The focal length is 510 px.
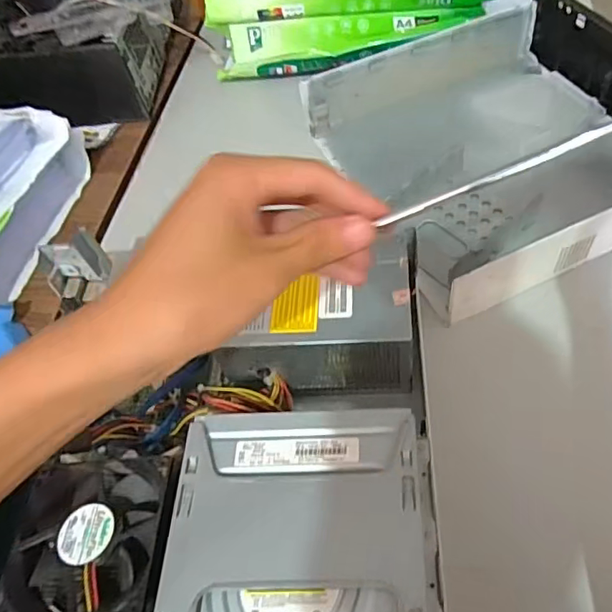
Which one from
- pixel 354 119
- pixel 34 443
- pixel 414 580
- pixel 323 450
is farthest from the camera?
pixel 354 119

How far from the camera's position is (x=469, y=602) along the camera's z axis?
1.090ft

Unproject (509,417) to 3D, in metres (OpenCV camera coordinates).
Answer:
(0.168, 0.092, 0.400)

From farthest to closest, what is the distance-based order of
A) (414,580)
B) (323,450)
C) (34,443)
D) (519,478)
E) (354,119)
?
1. (354,119)
2. (519,478)
3. (323,450)
4. (414,580)
5. (34,443)

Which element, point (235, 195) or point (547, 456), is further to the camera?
point (547, 456)

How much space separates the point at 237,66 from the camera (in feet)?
2.391

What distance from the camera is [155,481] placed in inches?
13.14

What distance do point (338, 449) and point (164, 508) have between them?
0.109m

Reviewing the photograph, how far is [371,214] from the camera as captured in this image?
24.8 centimetres

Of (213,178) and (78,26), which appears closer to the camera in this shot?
(213,178)

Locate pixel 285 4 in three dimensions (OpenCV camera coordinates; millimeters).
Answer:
(-23, -390, 686)

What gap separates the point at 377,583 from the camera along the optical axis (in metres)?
0.273

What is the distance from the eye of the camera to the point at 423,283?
482 mm

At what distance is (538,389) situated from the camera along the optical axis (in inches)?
16.03

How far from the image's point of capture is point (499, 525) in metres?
0.350

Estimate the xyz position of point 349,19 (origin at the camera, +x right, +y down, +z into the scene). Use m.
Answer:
(0.061, -0.378, 0.688)

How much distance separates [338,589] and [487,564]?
130 mm

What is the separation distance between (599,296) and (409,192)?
8.95 inches

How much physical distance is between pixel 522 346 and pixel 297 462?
0.237 meters

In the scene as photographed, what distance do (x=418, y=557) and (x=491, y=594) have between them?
10.4cm

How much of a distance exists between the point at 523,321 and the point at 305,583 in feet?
0.971

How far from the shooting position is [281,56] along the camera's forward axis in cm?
70.2

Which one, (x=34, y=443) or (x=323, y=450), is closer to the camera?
(x=34, y=443)
